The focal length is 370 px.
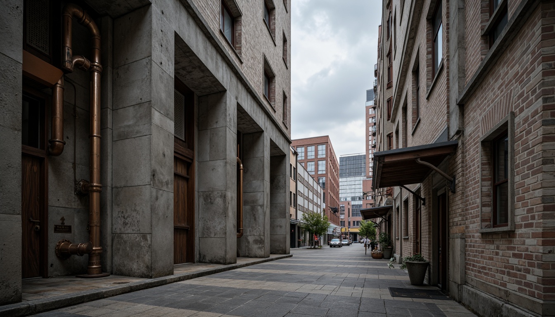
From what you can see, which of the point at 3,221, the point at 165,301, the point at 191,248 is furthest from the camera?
the point at 191,248

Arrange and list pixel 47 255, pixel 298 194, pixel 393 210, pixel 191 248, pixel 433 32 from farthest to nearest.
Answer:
pixel 298 194 > pixel 393 210 > pixel 191 248 > pixel 433 32 > pixel 47 255

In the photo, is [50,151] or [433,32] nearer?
[50,151]

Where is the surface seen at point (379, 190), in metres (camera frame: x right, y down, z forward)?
(11.61, 3.65, 41.66)

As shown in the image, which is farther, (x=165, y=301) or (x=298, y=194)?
(x=298, y=194)

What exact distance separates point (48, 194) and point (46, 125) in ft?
4.91

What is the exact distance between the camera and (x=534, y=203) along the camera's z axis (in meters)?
4.20

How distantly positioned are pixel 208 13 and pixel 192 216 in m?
7.23

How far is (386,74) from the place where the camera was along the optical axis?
2706 cm

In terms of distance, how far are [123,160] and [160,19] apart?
12.4 ft

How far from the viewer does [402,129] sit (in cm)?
1734

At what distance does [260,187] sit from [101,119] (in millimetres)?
10422

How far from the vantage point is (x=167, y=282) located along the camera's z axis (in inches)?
336

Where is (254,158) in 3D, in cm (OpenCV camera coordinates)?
(-120, 1, 1909)

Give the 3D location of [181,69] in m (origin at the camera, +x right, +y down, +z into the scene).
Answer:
(-3.25, -3.00, 12.35)

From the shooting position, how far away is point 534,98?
168 inches

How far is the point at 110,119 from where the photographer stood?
30.5 ft

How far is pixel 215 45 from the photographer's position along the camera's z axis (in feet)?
41.8

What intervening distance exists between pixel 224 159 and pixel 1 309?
29.8 feet

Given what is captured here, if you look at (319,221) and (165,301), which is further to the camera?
(319,221)

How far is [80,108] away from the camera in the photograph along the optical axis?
8.92 metres

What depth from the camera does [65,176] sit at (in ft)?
27.3

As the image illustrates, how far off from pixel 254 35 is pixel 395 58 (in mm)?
8179
